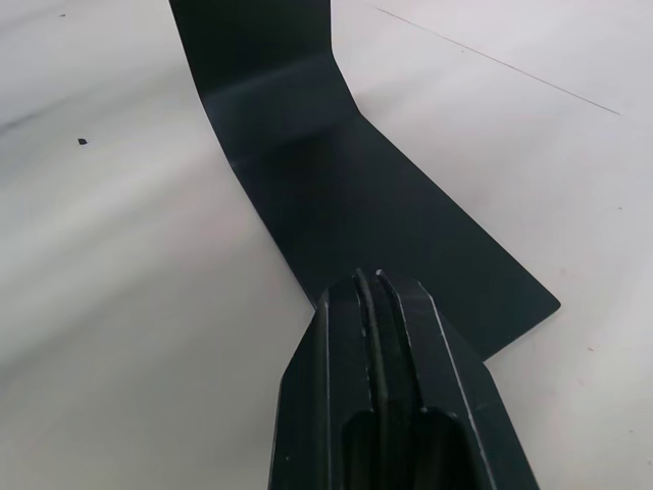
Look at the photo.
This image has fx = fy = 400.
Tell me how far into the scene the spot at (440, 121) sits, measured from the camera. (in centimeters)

15.2 cm

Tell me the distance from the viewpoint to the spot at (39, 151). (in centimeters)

14.8 cm

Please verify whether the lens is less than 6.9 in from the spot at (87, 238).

Yes

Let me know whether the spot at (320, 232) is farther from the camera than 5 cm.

Yes

